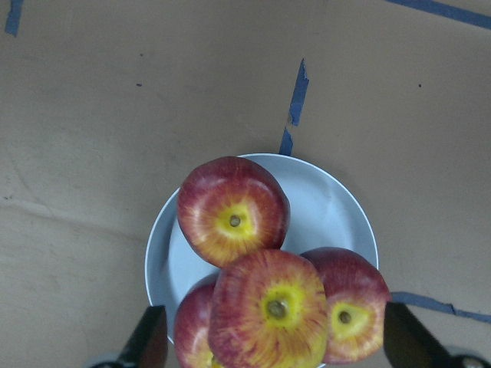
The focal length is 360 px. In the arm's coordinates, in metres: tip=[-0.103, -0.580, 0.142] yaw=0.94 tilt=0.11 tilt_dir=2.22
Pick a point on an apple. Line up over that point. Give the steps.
Apple: at (268, 310)
Spot straight below the gripper: (270, 302)
Offset right in the image ≈ -0.001 m
Offset up in the image ≈ -0.003 m
Image right, in the arm's axes = (cos(yaw), sin(yaw)) = (cos(0.94), sin(0.94)) = (0.590, 0.808)
Image up, in the arm's axes = (-sin(yaw), cos(yaw)) = (-0.808, 0.590)
Move = offset right * image right + offset up * image up = -0.001 * (0.590, 0.808) + (-0.003) * (-0.808, 0.590) = (0.002, -0.003) m
New position = tip + move = (-0.103, -0.580) + (0.002, -0.003) = (-0.101, -0.583) m
Length of the move = sqrt(0.002^2 + (-0.003)^2) = 0.004 m
Lined up before moving (within 0.02 m)? 0.004 < 0.02, so yes
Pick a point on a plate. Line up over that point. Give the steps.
Plate: at (330, 207)
Spot straight below the gripper: (270, 302)
Offset right in the image ≈ 0.057 m
Offset up in the image ≈ 0.039 m
Image right, in the arm's axes = (cos(yaw), sin(yaw)) = (cos(0.94), sin(0.94)) = (0.590, 0.808)
Image up, in the arm's axes = (-sin(yaw), cos(yaw)) = (-0.808, 0.590)
Move = offset right * image right + offset up * image up = 0.057 * (0.590, 0.808) + 0.039 * (-0.808, 0.590) = (0.002, 0.069) m
New position = tip + move = (-0.103, -0.580) + (0.002, 0.069) = (-0.101, -0.511) m
Length of the move = sqrt(0.002^2 + 0.069^2) = 0.069 m
Lined up before moving (within 0.02 m)? 0.069 >= 0.02, so no
